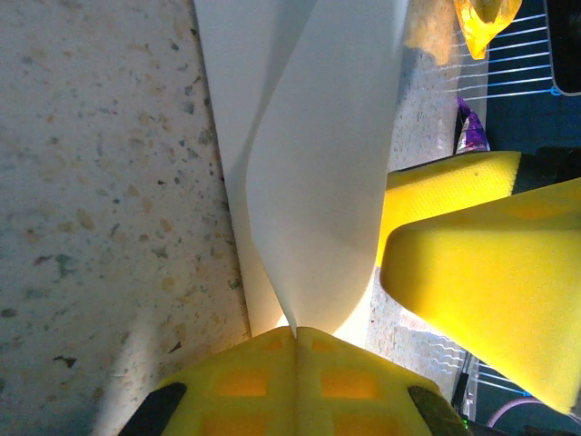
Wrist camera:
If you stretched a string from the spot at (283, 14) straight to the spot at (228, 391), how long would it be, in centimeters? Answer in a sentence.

Measured point to point, the spot at (283, 14) and the spot at (228, 391) are 8.5 centimeters apart.

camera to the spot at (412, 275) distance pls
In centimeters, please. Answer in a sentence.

The spot at (412, 275) sits 7.3 centimeters from the camera.

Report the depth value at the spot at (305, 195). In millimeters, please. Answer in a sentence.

The spot at (305, 195) lies at roughly 90 millimeters from the camera.

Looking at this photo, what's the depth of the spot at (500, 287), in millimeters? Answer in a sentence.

From the lens, the spot at (500, 287) is about 63 millimeters away.

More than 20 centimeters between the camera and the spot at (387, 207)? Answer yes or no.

no

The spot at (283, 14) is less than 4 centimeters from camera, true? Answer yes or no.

no

